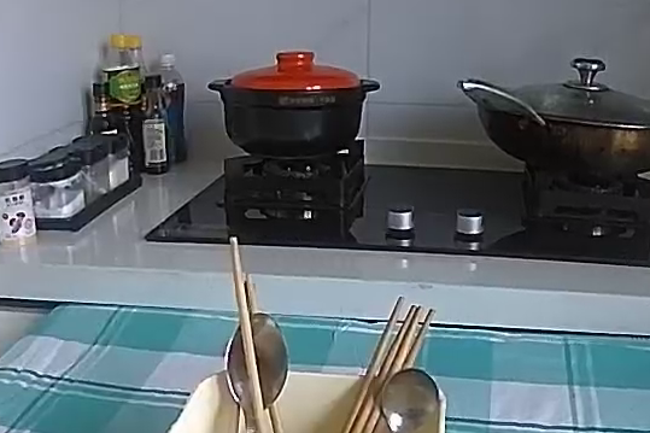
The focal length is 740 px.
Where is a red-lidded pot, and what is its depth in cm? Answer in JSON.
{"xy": [300, 104], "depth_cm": 97.8}
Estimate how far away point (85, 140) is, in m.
1.07
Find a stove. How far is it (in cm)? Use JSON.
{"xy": [327, 203], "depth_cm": 102.6}
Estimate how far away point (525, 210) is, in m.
1.06
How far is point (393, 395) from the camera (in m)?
0.47
